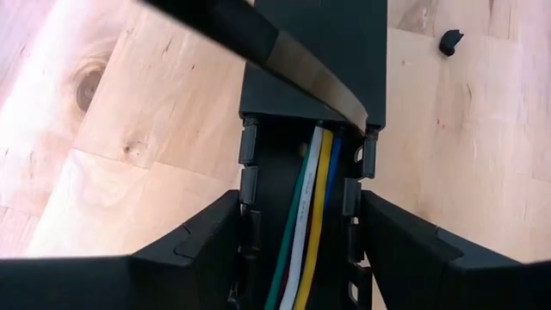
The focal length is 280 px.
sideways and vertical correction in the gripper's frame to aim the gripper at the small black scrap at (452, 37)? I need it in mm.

Right by 85 millimeters, up by 66 millimeters

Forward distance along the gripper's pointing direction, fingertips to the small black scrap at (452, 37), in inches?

2.7 inches

